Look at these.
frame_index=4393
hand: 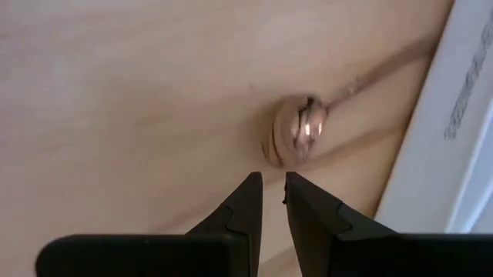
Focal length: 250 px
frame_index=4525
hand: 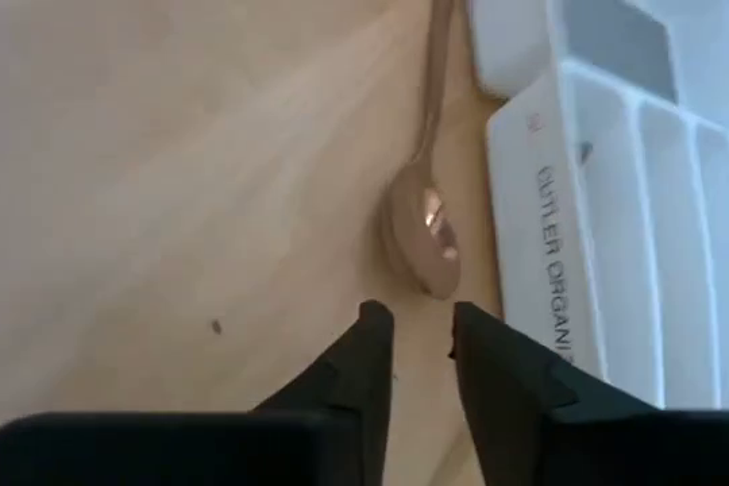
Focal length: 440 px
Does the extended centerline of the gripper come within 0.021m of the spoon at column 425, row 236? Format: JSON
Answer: {"answer": true}
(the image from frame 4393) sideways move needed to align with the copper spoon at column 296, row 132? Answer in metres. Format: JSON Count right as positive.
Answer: {"right_m": 0.013}
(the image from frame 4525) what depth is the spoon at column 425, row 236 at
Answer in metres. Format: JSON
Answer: {"answer_m": 0.145}
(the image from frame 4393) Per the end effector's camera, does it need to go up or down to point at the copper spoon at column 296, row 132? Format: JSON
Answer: {"answer": "up"}
